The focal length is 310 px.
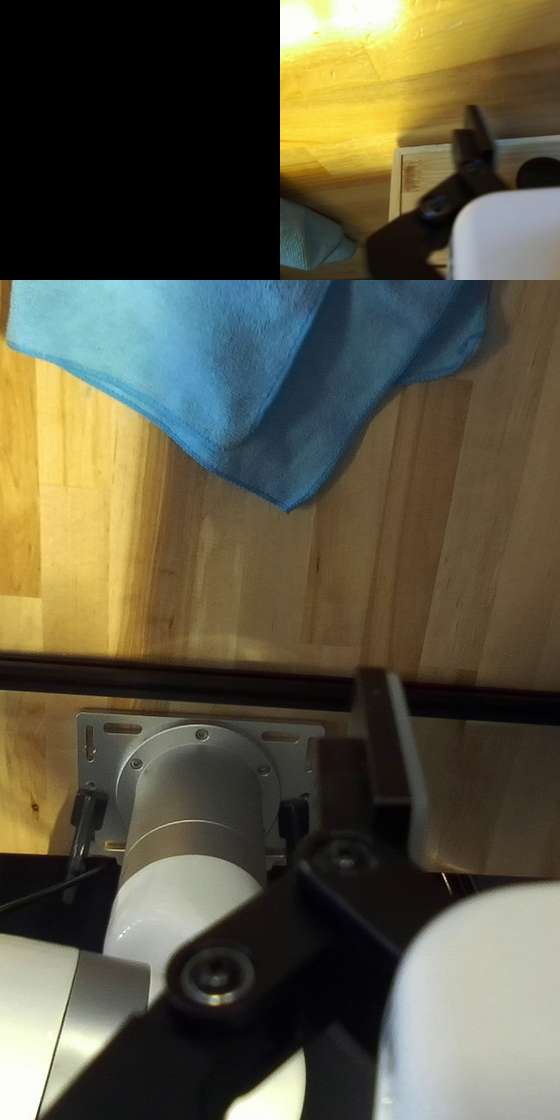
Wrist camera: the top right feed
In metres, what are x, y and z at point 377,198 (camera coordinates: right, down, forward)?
(-0.039, 0.053, 0.282)

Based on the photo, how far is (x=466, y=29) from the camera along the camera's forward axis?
0.447ft

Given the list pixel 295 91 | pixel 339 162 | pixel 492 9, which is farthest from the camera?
pixel 339 162

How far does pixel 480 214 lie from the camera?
73mm

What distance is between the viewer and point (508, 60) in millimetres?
151

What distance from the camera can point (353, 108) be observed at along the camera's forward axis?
180 millimetres

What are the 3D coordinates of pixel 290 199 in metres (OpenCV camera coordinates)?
(-0.120, 0.055, 0.283)

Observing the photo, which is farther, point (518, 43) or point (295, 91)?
point (295, 91)

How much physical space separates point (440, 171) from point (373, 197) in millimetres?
111

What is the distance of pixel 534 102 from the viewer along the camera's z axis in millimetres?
177

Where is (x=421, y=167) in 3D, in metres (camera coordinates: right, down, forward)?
(0.001, 0.017, 0.195)

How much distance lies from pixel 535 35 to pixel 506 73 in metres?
0.024

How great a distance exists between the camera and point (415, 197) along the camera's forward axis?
0.601 ft

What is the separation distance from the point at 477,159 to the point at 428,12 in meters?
0.066

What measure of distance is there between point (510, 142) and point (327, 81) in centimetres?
11.9

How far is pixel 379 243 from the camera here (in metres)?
0.090

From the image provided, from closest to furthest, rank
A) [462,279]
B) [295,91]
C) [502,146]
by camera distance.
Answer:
[462,279], [295,91], [502,146]

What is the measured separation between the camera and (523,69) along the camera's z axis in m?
0.156

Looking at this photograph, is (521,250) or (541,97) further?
(541,97)

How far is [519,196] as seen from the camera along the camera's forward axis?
77mm

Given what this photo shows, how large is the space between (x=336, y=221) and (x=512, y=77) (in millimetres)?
251

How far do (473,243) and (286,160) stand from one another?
0.645 feet

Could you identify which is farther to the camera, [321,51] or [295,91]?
[295,91]
